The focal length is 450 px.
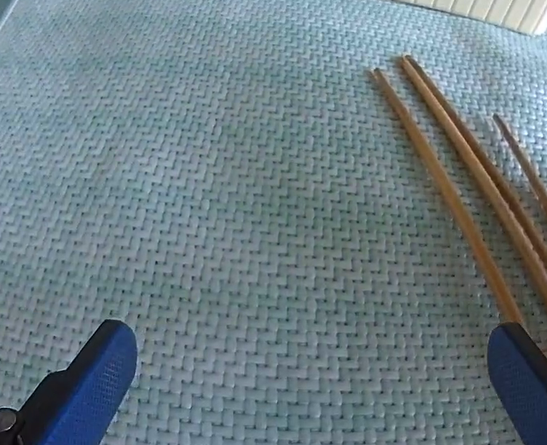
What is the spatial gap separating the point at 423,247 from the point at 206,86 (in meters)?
0.14

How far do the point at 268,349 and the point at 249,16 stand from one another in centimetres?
21.1

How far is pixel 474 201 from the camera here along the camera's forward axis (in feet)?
0.68

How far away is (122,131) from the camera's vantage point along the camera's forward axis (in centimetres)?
21.4

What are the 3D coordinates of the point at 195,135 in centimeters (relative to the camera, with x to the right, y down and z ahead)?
(-3.9, -4.3, 21.7)

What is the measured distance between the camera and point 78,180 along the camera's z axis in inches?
7.83

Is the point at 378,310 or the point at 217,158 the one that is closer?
the point at 378,310

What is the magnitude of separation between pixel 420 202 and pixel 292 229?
0.208 ft

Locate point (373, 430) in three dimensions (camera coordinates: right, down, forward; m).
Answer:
(0.035, 0.077, 0.151)

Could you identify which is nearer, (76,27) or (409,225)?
(409,225)

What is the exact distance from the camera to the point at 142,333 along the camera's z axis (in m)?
0.17

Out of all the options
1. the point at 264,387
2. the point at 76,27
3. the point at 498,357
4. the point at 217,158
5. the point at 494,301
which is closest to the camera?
the point at 498,357

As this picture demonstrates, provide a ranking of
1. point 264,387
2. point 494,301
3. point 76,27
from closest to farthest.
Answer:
point 264,387 < point 494,301 < point 76,27

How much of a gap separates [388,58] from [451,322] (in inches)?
6.59

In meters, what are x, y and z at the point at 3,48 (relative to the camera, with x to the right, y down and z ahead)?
(-0.183, -0.112, 0.244)

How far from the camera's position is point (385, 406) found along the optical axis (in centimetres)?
15.6

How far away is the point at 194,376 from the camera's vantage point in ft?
0.52

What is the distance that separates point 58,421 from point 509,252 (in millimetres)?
197

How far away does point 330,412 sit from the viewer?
154 mm

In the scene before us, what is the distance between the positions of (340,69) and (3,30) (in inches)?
9.28

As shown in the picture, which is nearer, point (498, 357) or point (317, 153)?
point (498, 357)

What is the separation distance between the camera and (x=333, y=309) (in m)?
0.18

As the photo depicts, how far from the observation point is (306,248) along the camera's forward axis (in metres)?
0.19
